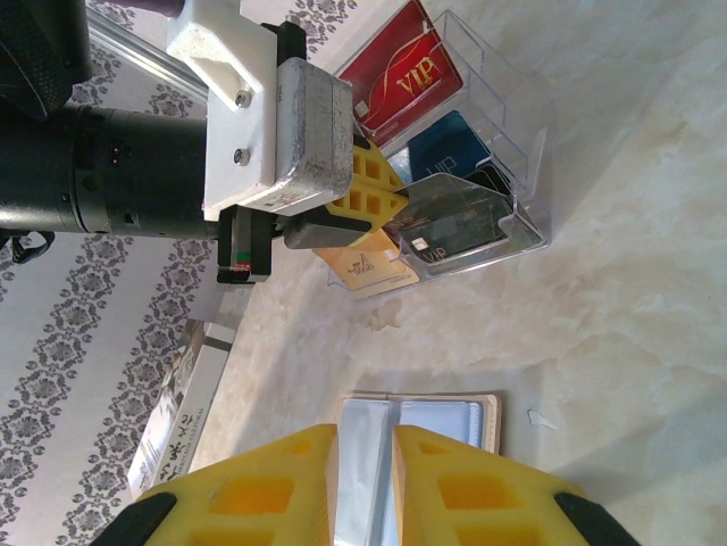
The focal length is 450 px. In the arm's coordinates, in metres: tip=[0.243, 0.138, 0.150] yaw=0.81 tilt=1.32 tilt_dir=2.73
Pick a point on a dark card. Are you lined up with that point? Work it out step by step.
Dark card: at (454, 223)
Spot straight below the gripper: (679, 523)
Gap right in the image ≈ -0.042 m
Gap up in the image ≈ 0.166 m
Image right, in the arm's axes = (cos(yaw), sin(yaw)) = (cos(0.81), sin(0.81)) = (0.689, 0.724)
Image up, in the arm's axes = (-sin(yaw), cos(yaw)) = (-0.724, 0.689)
Move = gap right × image right + gap up × image up = -0.042 × (0.689, 0.724) + 0.166 × (-0.724, 0.689) = (-0.149, 0.084) m
New position = tip + move = (0.243, 0.138) + (-0.149, 0.084) = (0.094, 0.222) m
Distance to move = √((-0.149)² + 0.084²) = 0.171 m
Lined up (within 0.02 m)? 0.171 ≥ 0.02, so no
